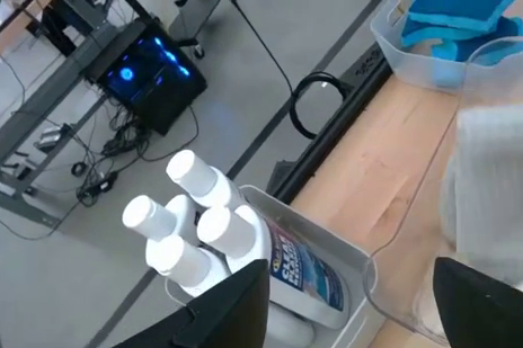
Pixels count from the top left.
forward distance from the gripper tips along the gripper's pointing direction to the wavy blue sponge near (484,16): 33cm.
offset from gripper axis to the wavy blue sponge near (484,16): 17cm to the right; 11cm up.
